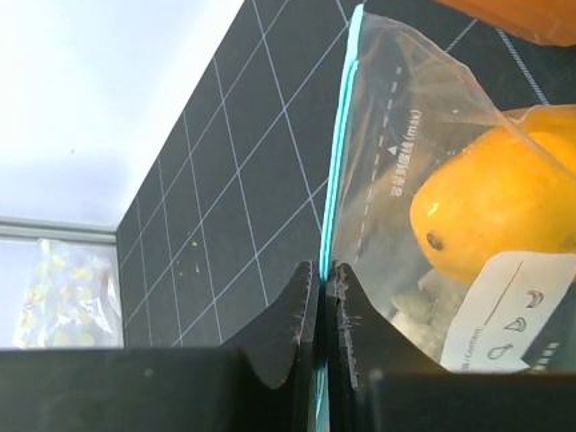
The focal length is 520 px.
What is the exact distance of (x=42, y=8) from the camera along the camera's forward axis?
24.08 inches

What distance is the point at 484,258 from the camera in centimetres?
17.0

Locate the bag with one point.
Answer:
(439,114)

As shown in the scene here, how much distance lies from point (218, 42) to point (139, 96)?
0.485ft

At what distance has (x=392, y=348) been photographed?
0.085 metres

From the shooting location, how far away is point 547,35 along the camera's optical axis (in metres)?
0.236

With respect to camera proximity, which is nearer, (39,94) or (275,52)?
(275,52)

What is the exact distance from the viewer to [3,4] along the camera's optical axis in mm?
600

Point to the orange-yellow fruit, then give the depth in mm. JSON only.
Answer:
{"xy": [532, 199], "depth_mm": 166}

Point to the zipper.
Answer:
(339,139)

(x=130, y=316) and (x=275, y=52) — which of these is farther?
(x=130, y=316)

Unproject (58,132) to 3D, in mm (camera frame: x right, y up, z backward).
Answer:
(-328, 119, -777)

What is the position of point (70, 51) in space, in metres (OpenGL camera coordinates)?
(-0.267, 0.203, -0.665)

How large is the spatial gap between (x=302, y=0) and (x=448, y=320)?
0.425m

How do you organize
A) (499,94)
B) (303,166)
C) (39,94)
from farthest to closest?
1. (39,94)
2. (303,166)
3. (499,94)

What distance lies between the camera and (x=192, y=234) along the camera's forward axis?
2.230 ft

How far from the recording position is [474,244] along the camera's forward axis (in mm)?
169

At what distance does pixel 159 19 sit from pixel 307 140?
293 mm

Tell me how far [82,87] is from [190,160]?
17.0cm

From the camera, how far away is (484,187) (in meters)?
0.166
